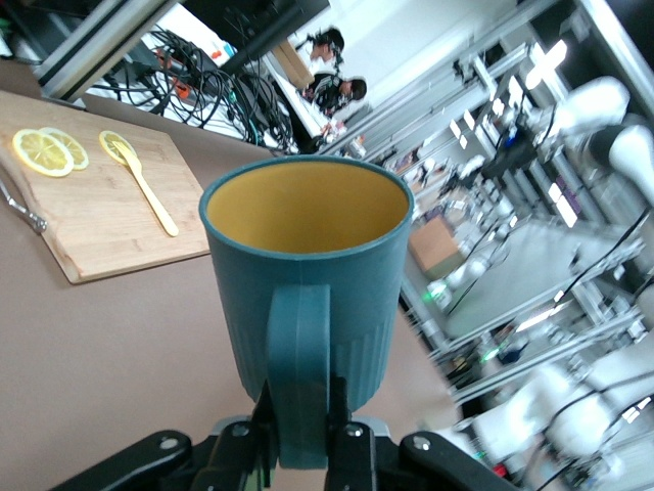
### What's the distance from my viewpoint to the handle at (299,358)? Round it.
4 inches

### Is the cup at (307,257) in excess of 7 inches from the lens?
no

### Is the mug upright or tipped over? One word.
Upright

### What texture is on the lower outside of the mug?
Vertical ridges

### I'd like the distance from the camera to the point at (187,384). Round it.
18 inches

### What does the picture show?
A black gripper is at the handle of a teal mug with a yellow inside, on a table with a wooden cutting board and lemon slices, in a workspace with robot arms and people in the background.

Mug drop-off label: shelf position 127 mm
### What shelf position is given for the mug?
The mug's shelf position is 127 mm.

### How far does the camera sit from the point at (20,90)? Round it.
19 inches

